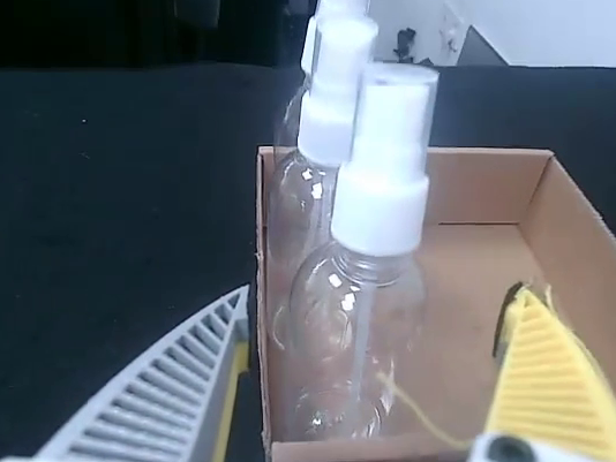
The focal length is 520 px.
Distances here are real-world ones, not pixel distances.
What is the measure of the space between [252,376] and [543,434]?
157mm

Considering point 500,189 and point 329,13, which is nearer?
point 329,13

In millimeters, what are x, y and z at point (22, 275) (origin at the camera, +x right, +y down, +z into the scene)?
(-135, 21, 252)

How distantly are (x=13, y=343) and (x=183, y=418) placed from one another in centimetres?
17.3

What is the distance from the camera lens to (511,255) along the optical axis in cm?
28.8

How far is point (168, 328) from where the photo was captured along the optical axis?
239 mm

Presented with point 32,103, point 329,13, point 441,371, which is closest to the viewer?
point 329,13

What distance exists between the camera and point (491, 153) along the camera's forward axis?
268mm

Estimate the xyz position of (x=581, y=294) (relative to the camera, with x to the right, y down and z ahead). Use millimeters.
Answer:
(133, 31, 255)

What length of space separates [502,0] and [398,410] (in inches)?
48.87

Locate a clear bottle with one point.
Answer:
[351, 336]

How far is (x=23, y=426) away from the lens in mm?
203

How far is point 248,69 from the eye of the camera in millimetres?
424

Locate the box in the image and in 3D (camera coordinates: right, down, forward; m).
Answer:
[587,237], at (0.134, 0.003, 0.251)

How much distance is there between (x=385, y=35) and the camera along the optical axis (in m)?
1.701

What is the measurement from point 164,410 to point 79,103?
0.333 meters

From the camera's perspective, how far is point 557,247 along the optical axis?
27.1 cm

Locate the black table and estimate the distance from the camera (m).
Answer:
(98, 198), 0.298 m

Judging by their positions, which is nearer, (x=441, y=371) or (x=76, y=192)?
(x=441, y=371)

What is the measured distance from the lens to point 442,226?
30.0cm
